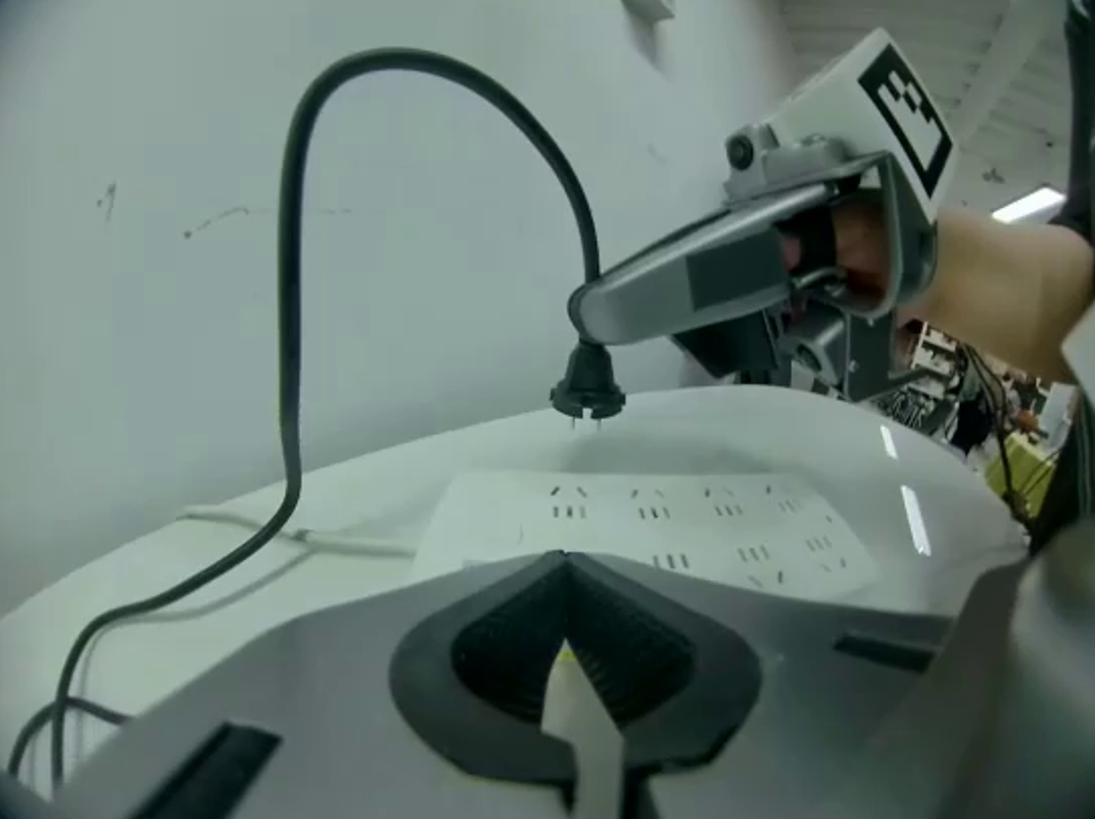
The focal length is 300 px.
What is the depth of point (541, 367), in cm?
35.9
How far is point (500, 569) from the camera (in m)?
0.095
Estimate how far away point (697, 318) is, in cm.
10.5
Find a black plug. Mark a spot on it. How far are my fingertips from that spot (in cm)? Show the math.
Where the fingertips would meet: pixel (587, 542), depth ≈ 11.0 cm
Black plug: pixel (587, 387), depth ≈ 13.7 cm
Forward = object depth - fingertip depth = 13.7 - 11.0 = 2.7 cm
Right of the fingertips ≈ 0.2 cm
Down from the fingertips ≈ -6.0 cm
Total distance = √(forward² + right² + down²) = √(2.7² + 0.2² + (-6.0)²) = 6.6 cm
